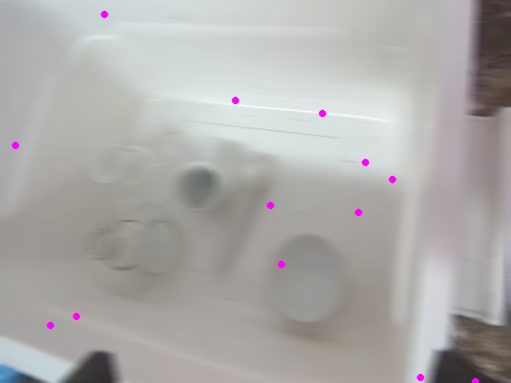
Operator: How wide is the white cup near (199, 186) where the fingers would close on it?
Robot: 4.8 centimeters
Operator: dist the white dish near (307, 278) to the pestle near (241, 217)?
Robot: 8.1 centimeters
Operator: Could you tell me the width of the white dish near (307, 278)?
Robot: 6.0 centimeters
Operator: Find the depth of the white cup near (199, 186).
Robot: 35.2 centimeters
